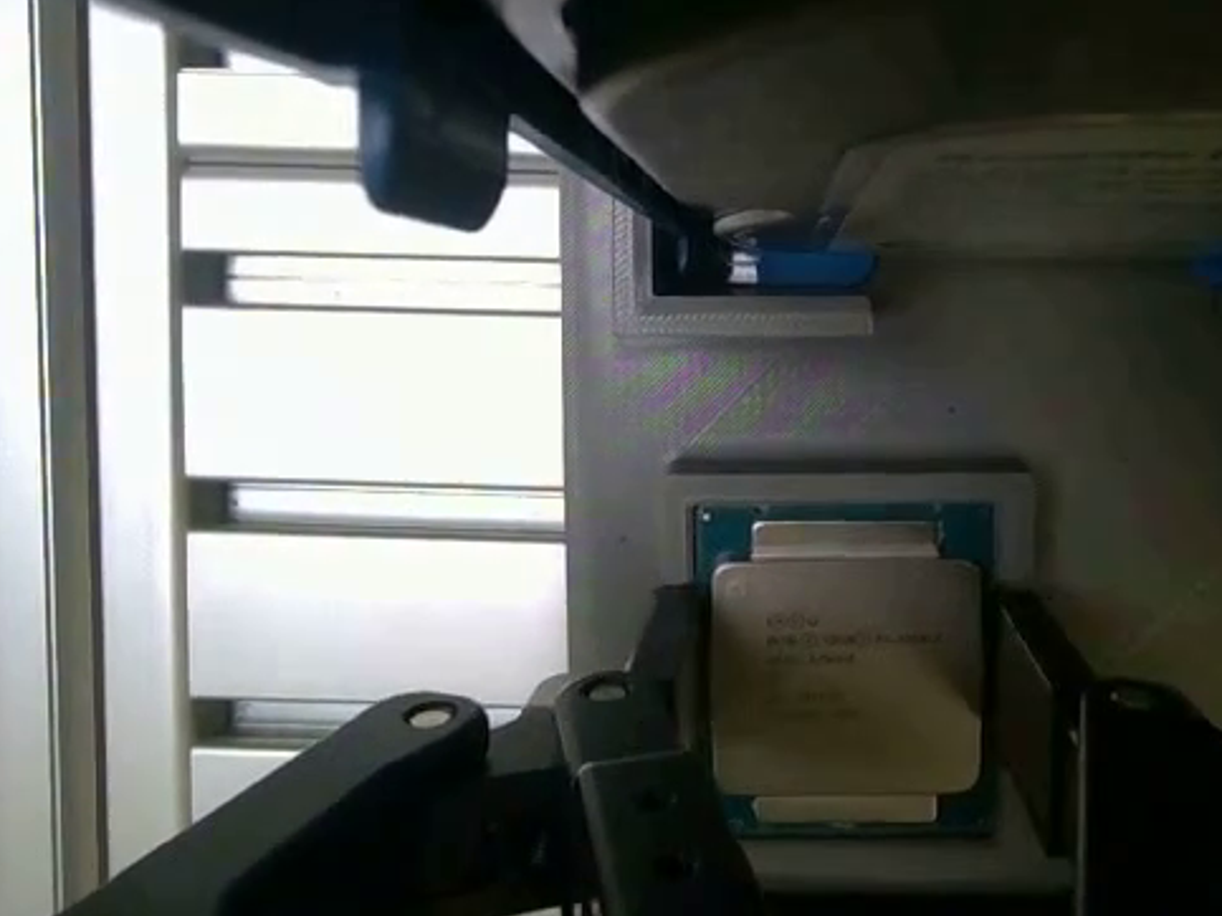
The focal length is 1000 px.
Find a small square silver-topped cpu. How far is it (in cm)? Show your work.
Pixel: (846, 659)
Opposite edges: (846, 555), (846, 798)
Size in the image = 798 - 555 = 243 px
Real size ≈ 3.7 cm
Depth = focal length · real size / size in the image = 1000 · 3.7 / 243 = 15.2 cm
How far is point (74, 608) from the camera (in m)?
0.177
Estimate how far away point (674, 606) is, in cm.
14.2
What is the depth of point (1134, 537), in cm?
16.4
